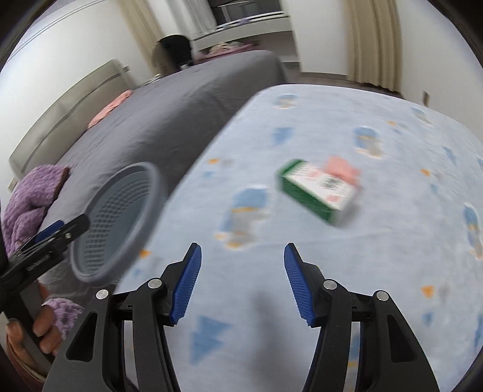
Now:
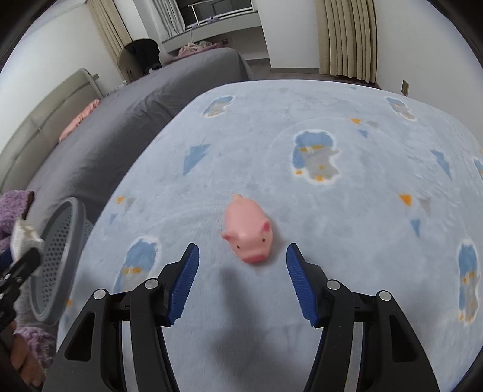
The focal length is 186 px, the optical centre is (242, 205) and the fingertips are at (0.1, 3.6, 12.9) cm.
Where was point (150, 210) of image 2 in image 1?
[252, 167]
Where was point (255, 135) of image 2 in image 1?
[326, 125]
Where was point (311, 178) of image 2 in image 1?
[369, 154]
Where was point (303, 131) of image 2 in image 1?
[357, 126]
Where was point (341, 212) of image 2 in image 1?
[389, 174]
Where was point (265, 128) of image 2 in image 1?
[332, 121]
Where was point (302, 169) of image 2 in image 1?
[363, 148]
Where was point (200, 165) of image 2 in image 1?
[289, 140]
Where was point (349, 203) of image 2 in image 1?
[393, 170]
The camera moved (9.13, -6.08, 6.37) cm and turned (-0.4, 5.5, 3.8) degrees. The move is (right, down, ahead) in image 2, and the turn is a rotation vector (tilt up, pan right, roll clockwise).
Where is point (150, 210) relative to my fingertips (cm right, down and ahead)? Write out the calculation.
In image 1: (252, 167)
Lens distortion: too large to triangulate
Estimated depth ~ 19.4 cm
Right of the camera ~ -10.5 cm
Down from the camera ~ 0.5 cm
From the fingertips = (right, down, depth) - fingertips = (-10.5, 0.5, 19.4) - (0.1, 3.6, 12.9) = (-10.6, -3.1, 6.5) cm
Between the fingers? no
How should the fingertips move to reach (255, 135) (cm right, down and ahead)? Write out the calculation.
In image 1: (326, 125)
Lens distortion: too large to triangulate
Estimated depth ~ 22.4 cm
Right of the camera ~ 1.7 cm
Down from the camera ~ -8.9 cm
From the fingertips = (right, down, depth) - fingertips = (1.7, -8.9, 22.4) - (0.1, 3.6, 12.9) = (1.6, -12.5, 9.5) cm
Between the fingers? no
